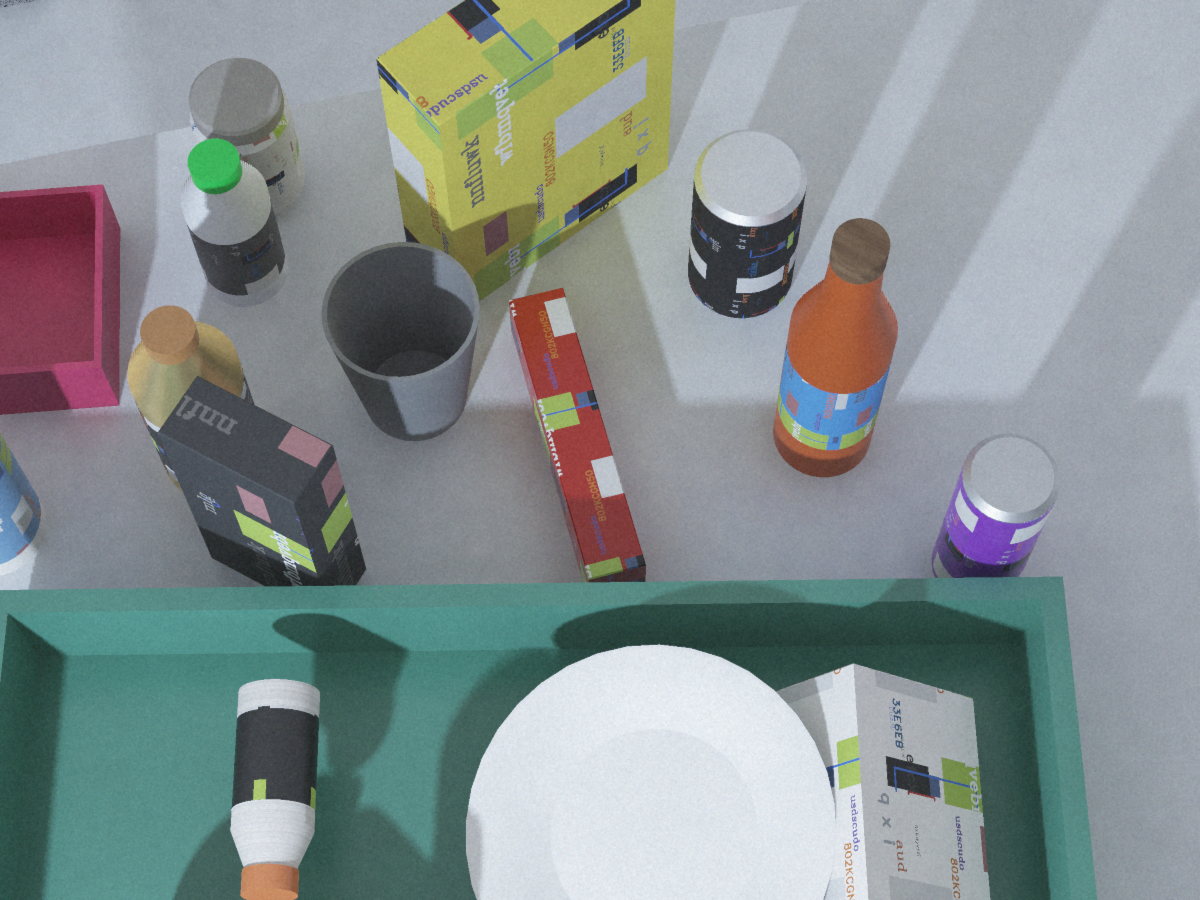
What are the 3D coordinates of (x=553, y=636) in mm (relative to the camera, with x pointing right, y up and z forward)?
(-27, -107, 1273)

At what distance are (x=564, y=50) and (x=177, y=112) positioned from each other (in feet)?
4.206

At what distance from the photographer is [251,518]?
1205mm

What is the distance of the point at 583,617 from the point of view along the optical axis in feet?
4.084

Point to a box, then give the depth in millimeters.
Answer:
(525, 123), 1257 millimeters

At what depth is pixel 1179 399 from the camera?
1362 mm

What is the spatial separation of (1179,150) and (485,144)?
18.96 inches

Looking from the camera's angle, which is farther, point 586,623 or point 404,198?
point 404,198

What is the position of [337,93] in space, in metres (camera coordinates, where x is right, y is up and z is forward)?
(-0.288, 0.391, 2.428)

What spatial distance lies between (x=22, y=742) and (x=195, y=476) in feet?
0.648

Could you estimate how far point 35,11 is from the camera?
247.5 centimetres

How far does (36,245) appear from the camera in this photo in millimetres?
1407

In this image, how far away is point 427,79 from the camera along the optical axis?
1.206 m

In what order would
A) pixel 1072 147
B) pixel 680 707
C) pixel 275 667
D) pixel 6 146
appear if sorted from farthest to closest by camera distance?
pixel 6 146, pixel 1072 147, pixel 275 667, pixel 680 707

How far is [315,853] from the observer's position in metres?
1.243

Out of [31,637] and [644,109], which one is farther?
[644,109]

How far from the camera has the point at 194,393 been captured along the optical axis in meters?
1.168

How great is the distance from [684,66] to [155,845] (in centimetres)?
60.8
